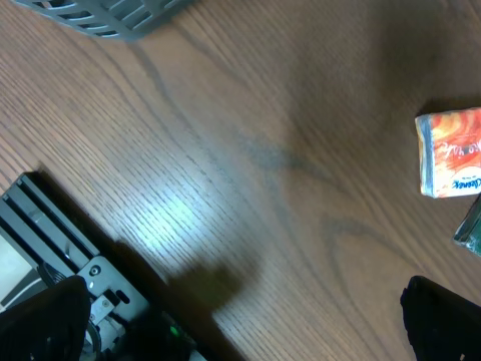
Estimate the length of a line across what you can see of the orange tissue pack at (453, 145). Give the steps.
True size ≈ 7.0 cm
Endpoints: (451, 113), (458, 195)
Apparent size = √((458 - 451)² + (195 - 113)²) = 82 px
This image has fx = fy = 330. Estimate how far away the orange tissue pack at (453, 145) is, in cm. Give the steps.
Depth = focal length × true size / apparent size = 330 × 7.0 / 82 = 28.2 cm
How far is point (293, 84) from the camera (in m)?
0.305
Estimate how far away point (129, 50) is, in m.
0.309
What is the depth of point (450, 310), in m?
0.074
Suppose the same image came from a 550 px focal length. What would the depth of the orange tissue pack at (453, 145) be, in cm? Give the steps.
Depth = focal length × true size / apparent size = 550 × 7.0 / 82 = 47.0 cm
